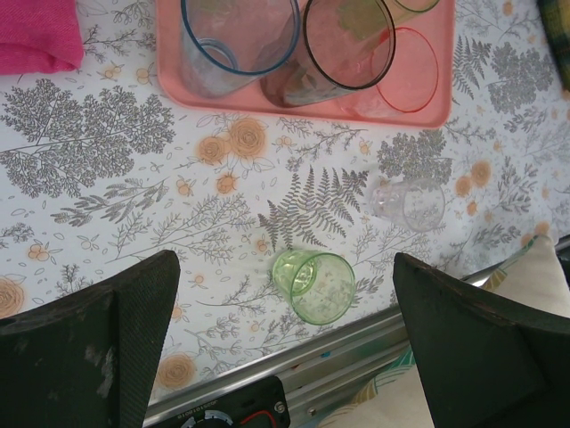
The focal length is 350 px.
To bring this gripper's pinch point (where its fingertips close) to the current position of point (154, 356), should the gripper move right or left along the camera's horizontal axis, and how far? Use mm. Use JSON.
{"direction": "left", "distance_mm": 46}

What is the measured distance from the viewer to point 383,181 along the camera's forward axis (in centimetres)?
45.9

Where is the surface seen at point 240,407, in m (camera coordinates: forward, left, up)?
(0.398, 0.048, -0.221)

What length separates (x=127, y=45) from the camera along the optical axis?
0.336 meters

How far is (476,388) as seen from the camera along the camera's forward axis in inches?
3.27

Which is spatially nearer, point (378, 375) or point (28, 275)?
point (28, 275)

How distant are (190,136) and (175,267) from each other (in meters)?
0.247

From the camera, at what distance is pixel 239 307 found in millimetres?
398

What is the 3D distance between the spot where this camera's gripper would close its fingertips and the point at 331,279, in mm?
238

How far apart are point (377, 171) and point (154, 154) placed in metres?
0.273

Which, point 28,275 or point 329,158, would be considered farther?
point 329,158

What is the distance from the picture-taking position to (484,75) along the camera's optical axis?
513 mm

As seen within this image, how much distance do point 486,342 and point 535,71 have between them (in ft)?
2.130

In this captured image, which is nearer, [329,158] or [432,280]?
[432,280]

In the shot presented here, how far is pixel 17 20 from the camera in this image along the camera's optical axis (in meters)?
0.273

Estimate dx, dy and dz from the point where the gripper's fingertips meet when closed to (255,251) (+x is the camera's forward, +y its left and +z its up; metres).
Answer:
(0.251, 0.032, -0.024)

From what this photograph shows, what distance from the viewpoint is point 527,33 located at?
0.540 m

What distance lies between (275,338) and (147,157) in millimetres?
252

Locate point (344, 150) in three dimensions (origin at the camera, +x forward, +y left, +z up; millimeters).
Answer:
(434, -78, 80)

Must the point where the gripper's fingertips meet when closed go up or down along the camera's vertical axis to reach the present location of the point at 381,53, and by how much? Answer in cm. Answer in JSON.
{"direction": "up", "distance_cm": 15.2}

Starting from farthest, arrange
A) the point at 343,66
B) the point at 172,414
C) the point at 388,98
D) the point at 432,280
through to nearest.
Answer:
the point at 388,98, the point at 172,414, the point at 343,66, the point at 432,280

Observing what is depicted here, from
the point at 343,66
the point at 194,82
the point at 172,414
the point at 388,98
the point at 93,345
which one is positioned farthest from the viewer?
the point at 388,98

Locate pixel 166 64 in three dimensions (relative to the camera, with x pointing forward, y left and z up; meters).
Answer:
(0.347, 0.115, 0.150)

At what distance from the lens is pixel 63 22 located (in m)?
0.288

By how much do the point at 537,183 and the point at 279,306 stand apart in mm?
485

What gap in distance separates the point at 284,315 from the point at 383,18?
1.057 ft

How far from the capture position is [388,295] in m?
0.476
